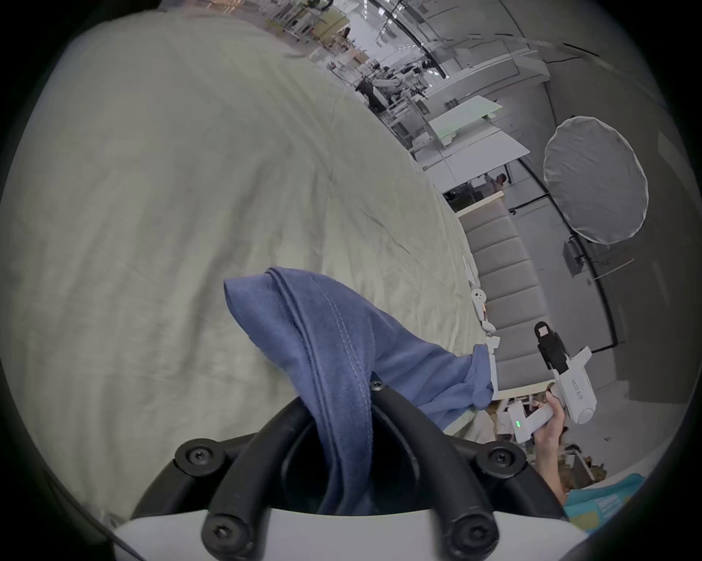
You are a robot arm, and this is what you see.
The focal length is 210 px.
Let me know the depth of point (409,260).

The z-distance from the camera to point (409,260) is 0.379 m.

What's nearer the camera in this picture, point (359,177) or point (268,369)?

From the camera's viewpoint, the closer of point (359,177) and point (268,369) is point (268,369).

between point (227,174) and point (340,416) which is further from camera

Comparing how far point (227,174) and point (340,416) are from the camera, the farther is point (227,174).

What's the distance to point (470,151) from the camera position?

The distance between the lens and point (470,151) is 2.565 m.

